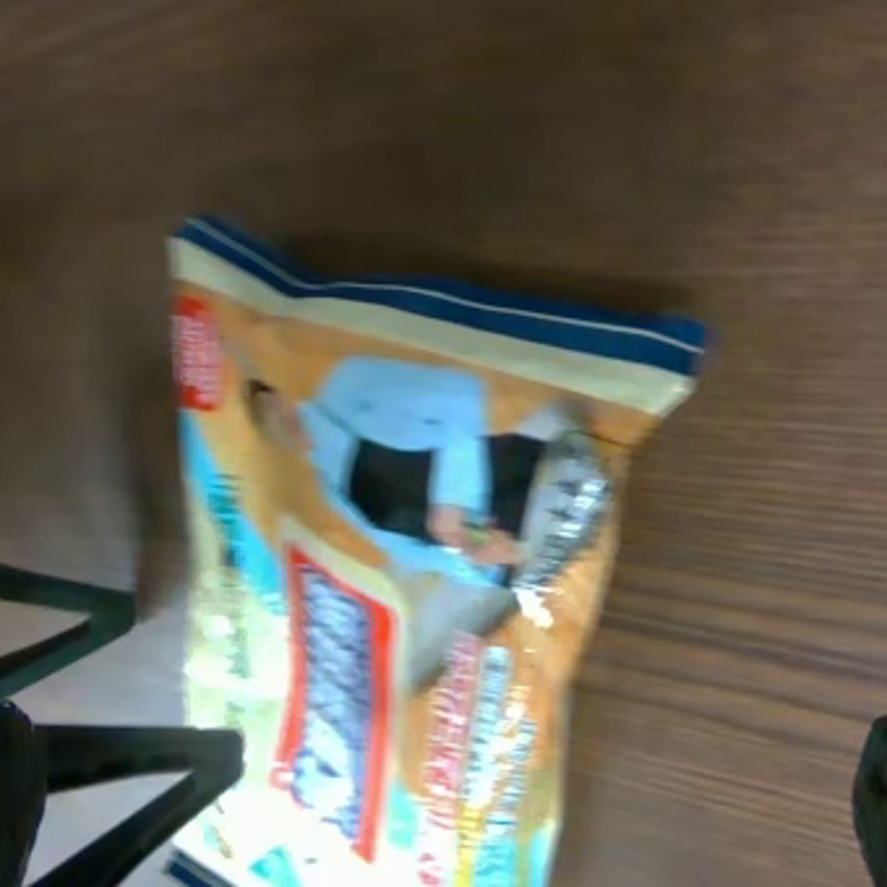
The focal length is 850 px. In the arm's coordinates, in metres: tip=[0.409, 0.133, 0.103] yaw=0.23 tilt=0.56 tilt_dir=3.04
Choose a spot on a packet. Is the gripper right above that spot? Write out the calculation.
Packet: at (421, 413)
Spot straight below the gripper: (703, 499)
Error right in the picture ≈ -0.052 m
Error up in the picture ≈ 0.019 m
Picture right, in the arm's axes = (cos(yaw), sin(yaw)) = (cos(0.23), sin(0.23)) = (0.974, 0.228)
Picture up, in the arm's axes = (-sin(yaw), cos(yaw)) = (-0.228, 0.974)
Move = error right × picture right + error up × picture up = -0.052 × (0.974, 0.228) + 0.019 × (-0.228, 0.974) = (-0.055, 0.007) m
New position = tip + move = (0.409, 0.133) + (-0.055, 0.007) = (0.354, 0.140) m
Distance to move = √((-0.055)² + 0.007²) = 0.055 m
Lined up (within 0.02 m)? 0.055 ≥ 0.02, so no
